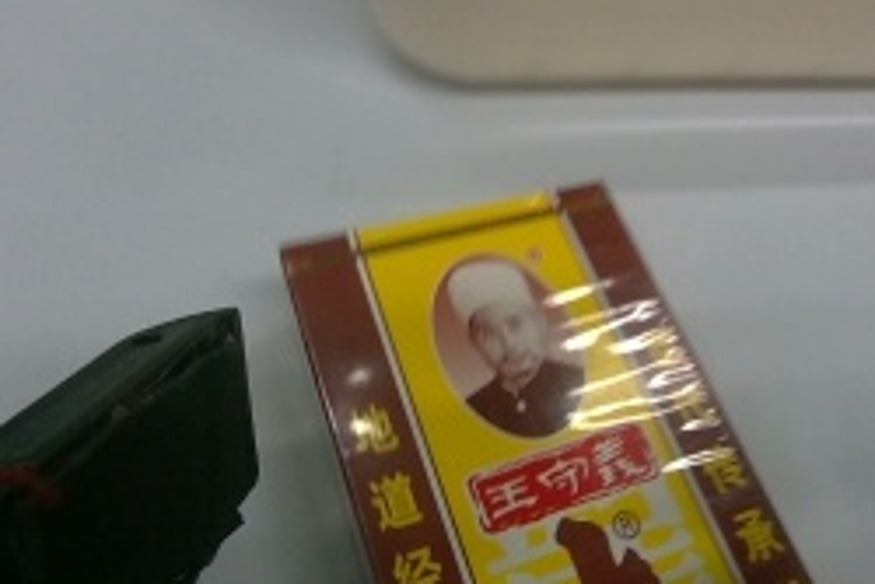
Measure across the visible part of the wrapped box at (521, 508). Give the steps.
Physical span ≈ 5.7 cm
Edges: (369, 553), (739, 445)
Span in the image = √((739 − 369)² + (553 − 445)²) = 385 px
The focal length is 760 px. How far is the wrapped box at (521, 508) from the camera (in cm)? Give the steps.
Distance = focal length × physical span ÷ span in the image = 760 × 5.7 ÷ 385 = 11.3 cm
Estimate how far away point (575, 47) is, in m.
0.17
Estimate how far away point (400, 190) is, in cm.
16.2
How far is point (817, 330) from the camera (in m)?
0.16
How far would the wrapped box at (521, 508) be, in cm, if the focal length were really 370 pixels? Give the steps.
Distance = focal length × physical span ÷ span in the image = 370 × 5.7 ÷ 385 = 5.5 cm
